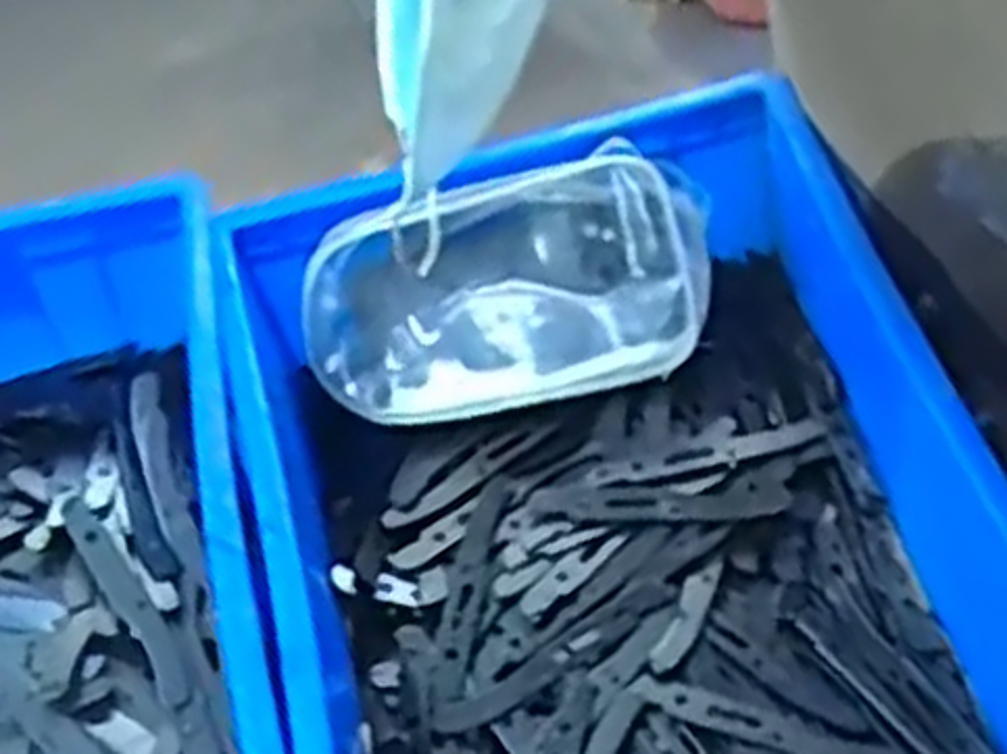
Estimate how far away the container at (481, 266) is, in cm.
73.9
